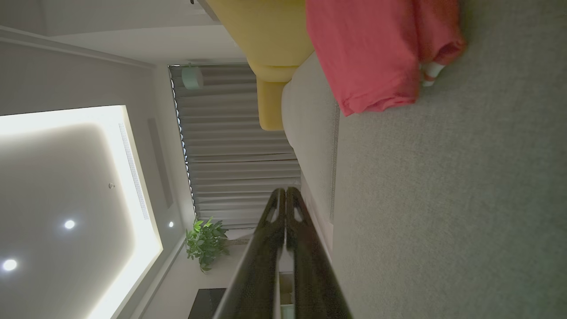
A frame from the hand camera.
At what distance from the camera does the spot at (223, 90) appear, in m? -> 3.4 metres
distance camera the spot at (213, 192)
In m, please. -> 4.0 metres
Compute the norm of the vector from the spot at (164, 80) to the spot at (213, 192). In m, please. -> 1.9 metres
the depth at the spot at (164, 80), in m? -> 3.3 metres
Say the depth of the spot at (169, 241). In m, please. -> 3.7 metres
